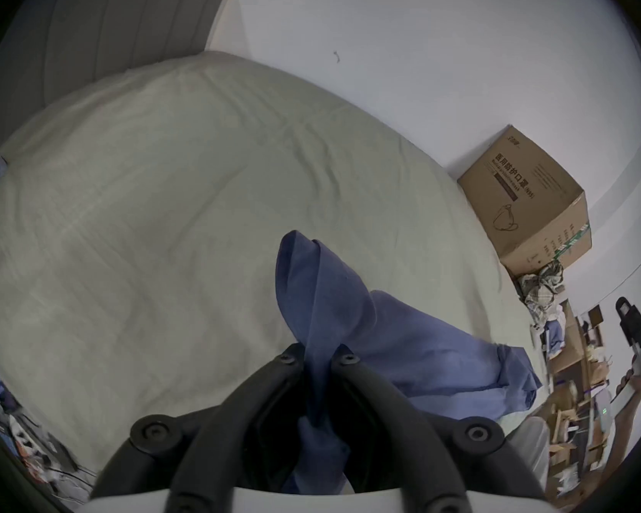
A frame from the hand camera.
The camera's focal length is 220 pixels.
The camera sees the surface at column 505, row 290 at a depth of 56.6 cm.
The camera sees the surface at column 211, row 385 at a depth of 13.6 cm.
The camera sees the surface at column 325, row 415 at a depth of 8.2 cm.
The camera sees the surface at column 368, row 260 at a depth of 29.4 cm.
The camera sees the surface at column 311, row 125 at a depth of 45.5 cm.
